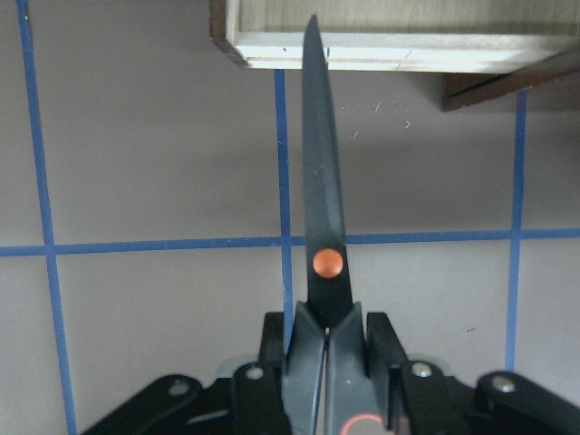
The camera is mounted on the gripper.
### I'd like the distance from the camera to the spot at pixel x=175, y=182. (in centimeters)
41.8 centimeters

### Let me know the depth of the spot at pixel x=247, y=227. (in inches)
16.8 inches

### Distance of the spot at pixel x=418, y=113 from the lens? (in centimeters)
41.8 centimeters

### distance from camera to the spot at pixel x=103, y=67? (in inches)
15.9 inches

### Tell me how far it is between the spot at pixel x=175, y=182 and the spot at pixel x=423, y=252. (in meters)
0.263 meters

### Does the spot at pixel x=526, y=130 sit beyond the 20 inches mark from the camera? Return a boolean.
false

